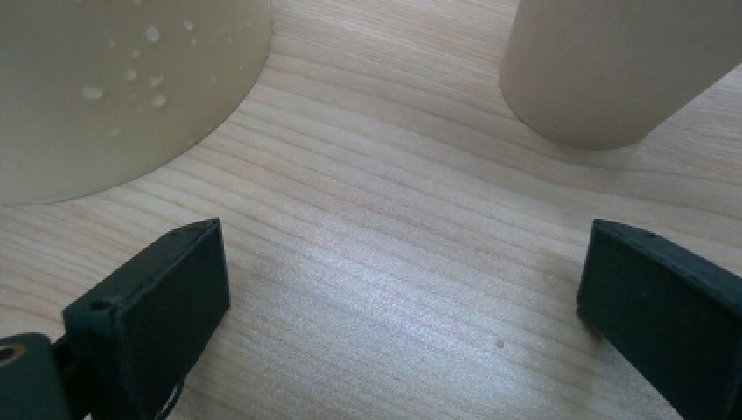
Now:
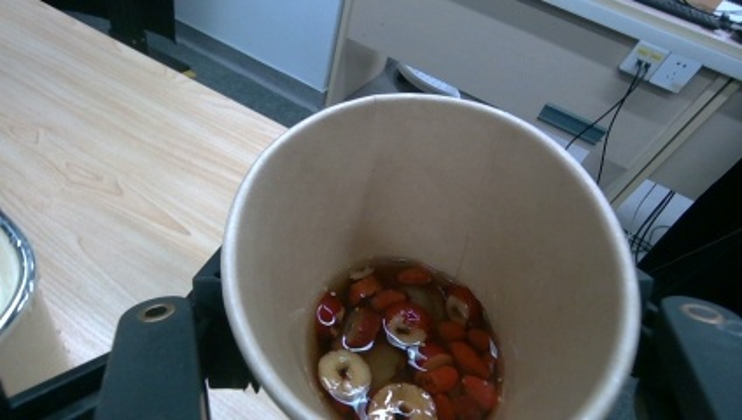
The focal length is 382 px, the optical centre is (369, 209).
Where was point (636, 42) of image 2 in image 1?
out of view
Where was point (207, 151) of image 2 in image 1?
out of view
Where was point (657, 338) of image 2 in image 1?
on the gripper
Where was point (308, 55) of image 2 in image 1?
out of view
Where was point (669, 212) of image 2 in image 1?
out of view
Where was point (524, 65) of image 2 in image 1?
out of view
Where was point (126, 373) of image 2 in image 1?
on the gripper
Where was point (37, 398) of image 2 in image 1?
on the gripper
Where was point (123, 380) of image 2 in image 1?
on the gripper
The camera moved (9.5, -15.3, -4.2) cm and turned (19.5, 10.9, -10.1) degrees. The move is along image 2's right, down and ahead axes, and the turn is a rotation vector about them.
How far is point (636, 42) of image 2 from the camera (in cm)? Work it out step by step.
In image 1: out of view, so can't triangulate
Depth ~ 108.0 cm
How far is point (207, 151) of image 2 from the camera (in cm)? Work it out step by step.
In image 1: out of view, so can't triangulate
Depth ~ 38.4 cm
